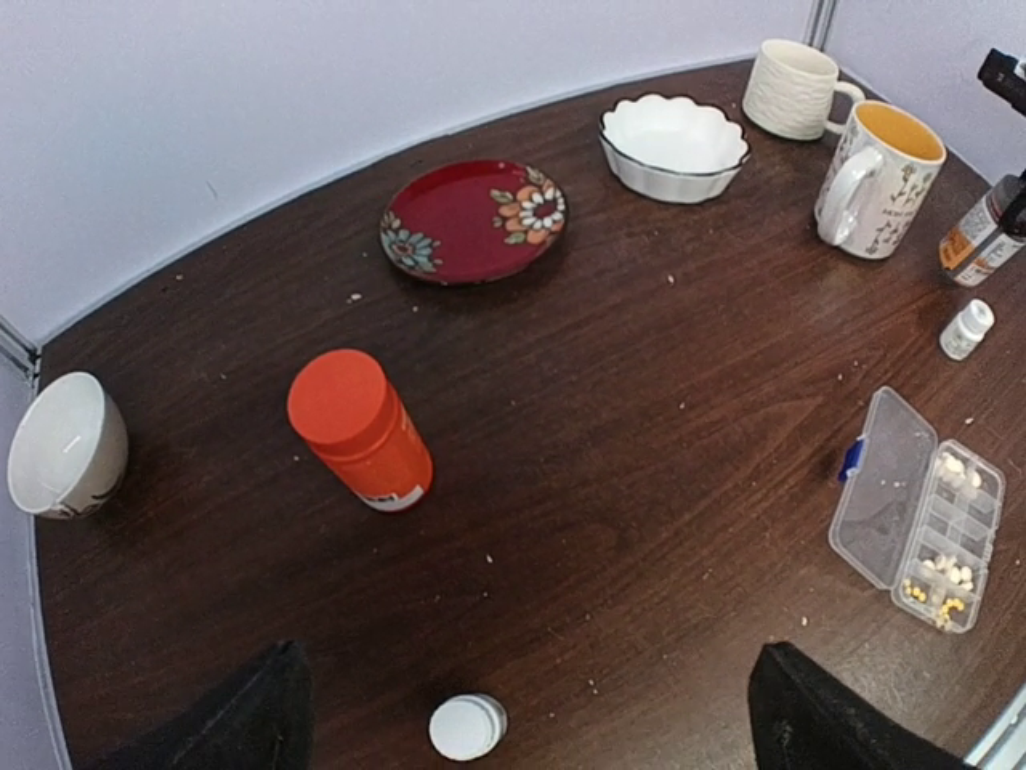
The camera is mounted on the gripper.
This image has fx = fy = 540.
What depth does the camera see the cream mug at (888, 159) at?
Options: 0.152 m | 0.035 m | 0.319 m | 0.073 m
0.319 m
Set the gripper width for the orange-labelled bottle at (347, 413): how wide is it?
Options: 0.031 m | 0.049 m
0.049 m
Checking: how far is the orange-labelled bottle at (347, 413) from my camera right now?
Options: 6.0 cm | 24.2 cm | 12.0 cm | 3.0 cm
24.2 cm
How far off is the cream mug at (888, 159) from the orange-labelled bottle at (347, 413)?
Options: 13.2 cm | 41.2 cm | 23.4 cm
41.2 cm
